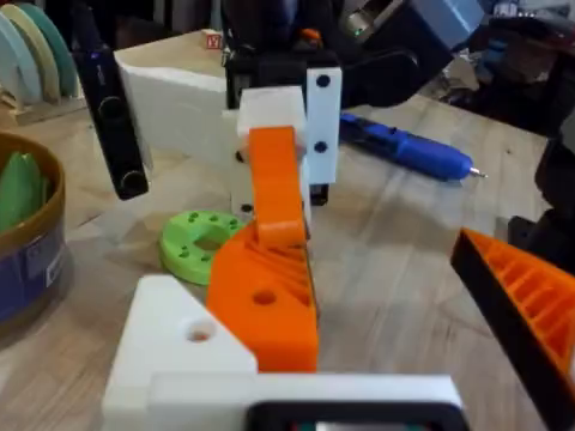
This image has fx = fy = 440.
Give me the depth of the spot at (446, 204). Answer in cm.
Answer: 58.7 centimetres
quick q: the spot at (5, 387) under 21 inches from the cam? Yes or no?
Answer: yes
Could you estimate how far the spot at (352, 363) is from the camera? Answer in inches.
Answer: 13.6 inches
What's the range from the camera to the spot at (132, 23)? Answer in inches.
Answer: 112.9 inches
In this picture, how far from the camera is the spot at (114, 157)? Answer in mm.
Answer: 326 millimetres
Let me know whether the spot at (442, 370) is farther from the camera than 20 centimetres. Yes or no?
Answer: yes
